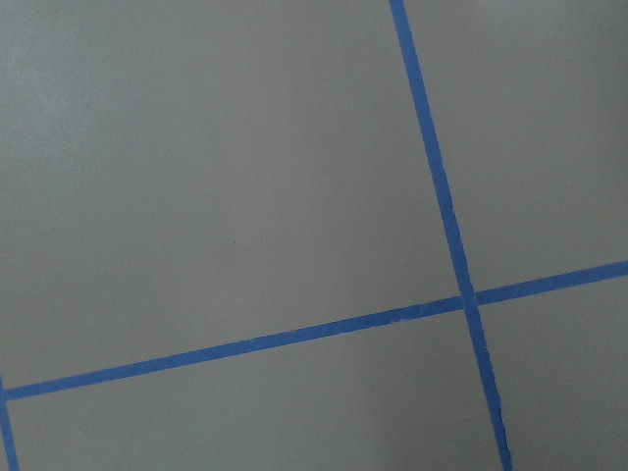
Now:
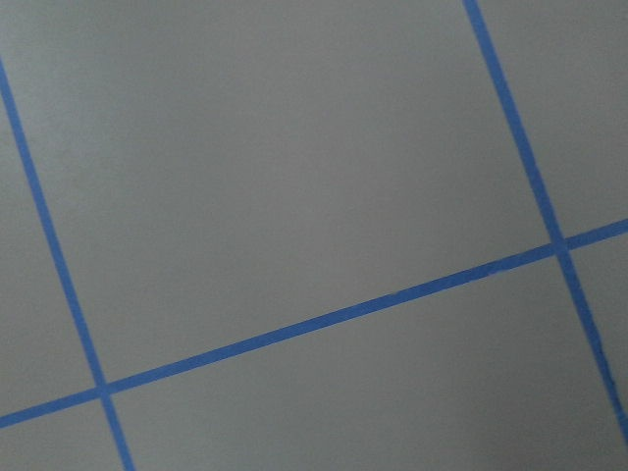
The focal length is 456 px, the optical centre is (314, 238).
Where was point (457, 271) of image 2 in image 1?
[361, 315]
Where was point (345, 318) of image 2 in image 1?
[244, 351]
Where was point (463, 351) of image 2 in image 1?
[359, 399]
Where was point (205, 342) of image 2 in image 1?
[103, 359]
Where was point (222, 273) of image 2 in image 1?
[126, 290]
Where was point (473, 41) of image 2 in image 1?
[400, 78]
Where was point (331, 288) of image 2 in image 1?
[232, 318]
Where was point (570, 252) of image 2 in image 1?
[479, 308]
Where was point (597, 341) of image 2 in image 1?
[498, 405]
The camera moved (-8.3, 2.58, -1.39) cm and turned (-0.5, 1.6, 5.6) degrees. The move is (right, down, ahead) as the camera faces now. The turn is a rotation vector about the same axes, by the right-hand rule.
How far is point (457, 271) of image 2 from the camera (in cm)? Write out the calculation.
Same point in image 1: (361, 315)
Lens distortion: small
Without the rotation = (361, 315) rotated by (0.5, -1.6, -5.6) degrees = (355, 306)
Shift in x = 355 - 457 = -102 px
Pixels from centre = 355 - 314 = 41 px
Depth = (focal length · move right - pixels from centre · move ahead) / shift = (456 · (-8.3) - 41 · (-1.39)) / (-102) = (-3784.8 - (-56.99)) / (-102) = -3727.81 / (-102) = 36.5 cm
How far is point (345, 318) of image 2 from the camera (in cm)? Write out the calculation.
Same point in image 1: (244, 351)
Lens distortion: small
Without the rotation = (244, 351) rotated by (0.5, -1.6, -5.6) degrees = (242, 354)
Shift in x = 242 - 345 = -103 px
Pixels from centre = 242 - 314 = -72 px
Depth = (focal length · move right - pixels from centre · move ahead) / shift = (456 · (-8.3) - (-72) · (-1.39)) / (-103) = (-3784.8 - 100.08) / (-103) = -3884.88 / (-103) = 37.7 cm
